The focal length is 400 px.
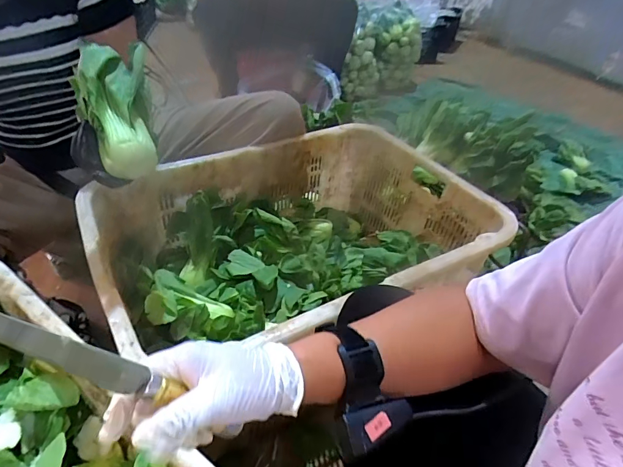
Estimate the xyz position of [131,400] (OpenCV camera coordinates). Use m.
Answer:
(-0.123, 0.114, 0.266)

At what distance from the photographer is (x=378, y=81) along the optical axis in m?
2.133

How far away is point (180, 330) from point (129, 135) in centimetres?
29.7

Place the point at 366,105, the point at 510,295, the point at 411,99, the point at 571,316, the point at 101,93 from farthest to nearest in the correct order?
the point at 411,99, the point at 366,105, the point at 101,93, the point at 510,295, the point at 571,316

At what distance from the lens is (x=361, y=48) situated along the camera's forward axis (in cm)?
191.9

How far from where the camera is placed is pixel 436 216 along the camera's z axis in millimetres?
876

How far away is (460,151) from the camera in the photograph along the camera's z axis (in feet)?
4.022

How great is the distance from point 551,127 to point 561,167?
0.352 metres

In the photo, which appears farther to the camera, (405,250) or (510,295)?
(405,250)

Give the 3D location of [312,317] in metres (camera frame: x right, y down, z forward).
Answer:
(0.000, 0.108, 0.516)

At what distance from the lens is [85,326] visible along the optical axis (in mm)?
770

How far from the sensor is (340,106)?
1322mm

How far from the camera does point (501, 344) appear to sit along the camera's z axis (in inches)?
13.94

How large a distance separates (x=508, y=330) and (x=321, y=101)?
180.9 centimetres

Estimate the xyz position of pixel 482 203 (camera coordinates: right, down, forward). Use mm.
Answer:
(314, -55, 762)

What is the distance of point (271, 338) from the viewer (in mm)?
487

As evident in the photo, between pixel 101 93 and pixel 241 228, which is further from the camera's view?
pixel 241 228

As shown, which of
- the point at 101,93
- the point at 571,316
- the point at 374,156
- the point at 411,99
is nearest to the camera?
the point at 571,316

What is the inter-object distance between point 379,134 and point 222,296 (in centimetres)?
52.0

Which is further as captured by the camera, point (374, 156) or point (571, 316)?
point (374, 156)

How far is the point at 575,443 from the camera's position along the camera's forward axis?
0.847 feet

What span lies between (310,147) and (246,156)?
6.36 inches

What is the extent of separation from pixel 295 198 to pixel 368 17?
1.331 metres
